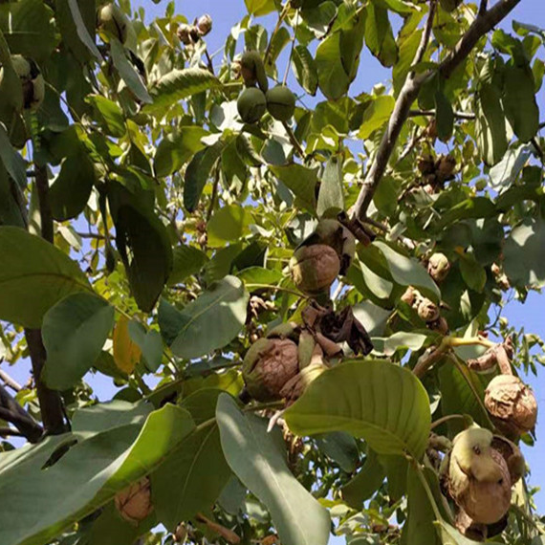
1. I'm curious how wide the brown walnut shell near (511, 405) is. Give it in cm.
It measures about 3.7 centimetres.
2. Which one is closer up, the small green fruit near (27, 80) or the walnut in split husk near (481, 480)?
The walnut in split husk, by the look of it.
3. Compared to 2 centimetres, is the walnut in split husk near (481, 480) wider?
Yes
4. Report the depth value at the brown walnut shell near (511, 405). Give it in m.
It's about 0.642 metres away.
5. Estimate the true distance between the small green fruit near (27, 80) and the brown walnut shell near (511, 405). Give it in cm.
About 50.3 centimetres.
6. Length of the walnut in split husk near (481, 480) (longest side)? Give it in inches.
Probably 2.3 inches.
